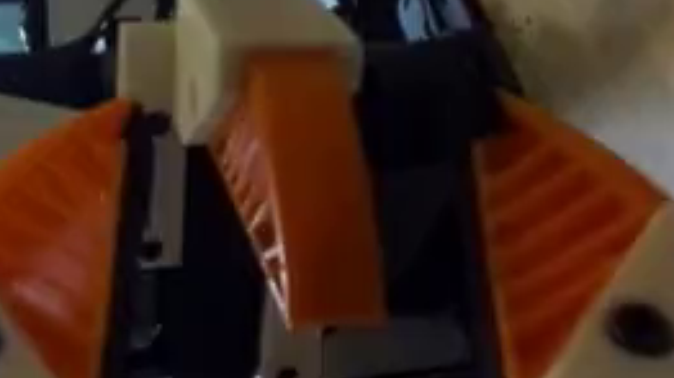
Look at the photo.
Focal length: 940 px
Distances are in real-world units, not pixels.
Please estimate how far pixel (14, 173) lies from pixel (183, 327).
~14.6 cm
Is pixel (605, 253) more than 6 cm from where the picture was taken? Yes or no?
Yes
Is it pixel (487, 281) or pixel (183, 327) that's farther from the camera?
Pixel (183, 327)
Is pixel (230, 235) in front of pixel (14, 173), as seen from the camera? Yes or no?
No
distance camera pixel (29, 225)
~14.4 cm
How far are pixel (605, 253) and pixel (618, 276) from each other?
~0.8 cm
